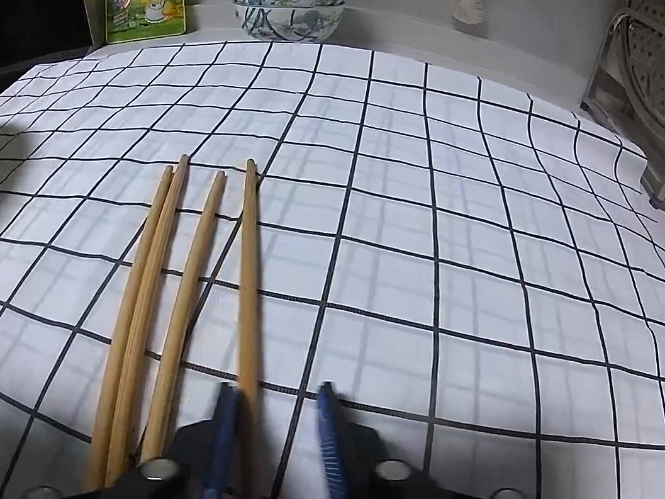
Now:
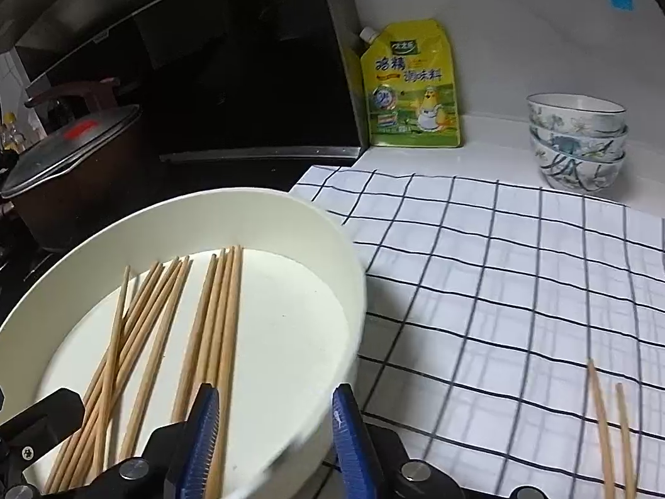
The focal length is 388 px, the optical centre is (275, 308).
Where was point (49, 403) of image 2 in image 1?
moved
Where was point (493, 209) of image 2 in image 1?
[166, 64]
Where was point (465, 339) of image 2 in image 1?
[65, 162]
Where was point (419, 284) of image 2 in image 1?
[56, 130]
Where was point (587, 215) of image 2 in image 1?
[272, 55]
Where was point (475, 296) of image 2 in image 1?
[98, 129]
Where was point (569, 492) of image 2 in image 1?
[104, 282]
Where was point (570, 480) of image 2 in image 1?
[110, 270]
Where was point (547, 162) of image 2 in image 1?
[242, 20]
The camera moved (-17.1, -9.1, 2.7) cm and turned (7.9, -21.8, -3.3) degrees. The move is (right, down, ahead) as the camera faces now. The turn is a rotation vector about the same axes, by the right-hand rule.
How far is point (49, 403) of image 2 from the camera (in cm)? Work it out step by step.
Same point in image 1: it moved, so can't triangulate
Depth ≈ 12.7 cm
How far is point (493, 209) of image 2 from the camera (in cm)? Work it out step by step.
Same point in image 1: (166, 64)
Lens distortion: too large to triangulate
Depth ≈ 31.5 cm
